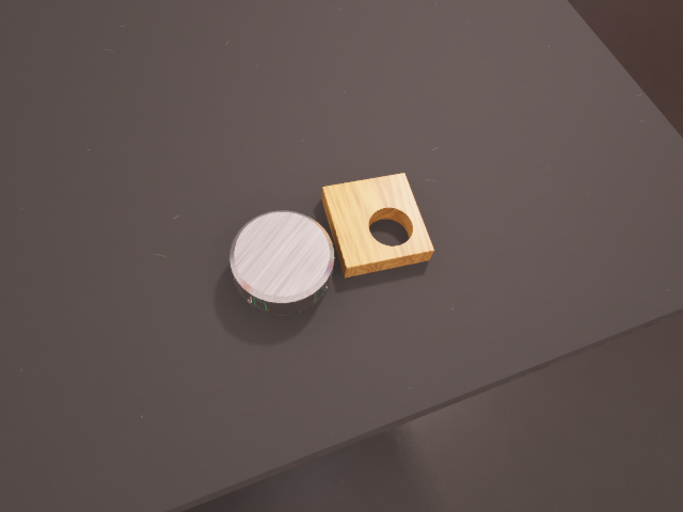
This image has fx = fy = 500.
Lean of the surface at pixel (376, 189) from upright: 90°
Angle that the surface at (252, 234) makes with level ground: 0°
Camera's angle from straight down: 28°
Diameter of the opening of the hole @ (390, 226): 4.0cm
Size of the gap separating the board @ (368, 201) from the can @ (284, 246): 0.8cm
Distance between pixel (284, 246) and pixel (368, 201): 9.4cm
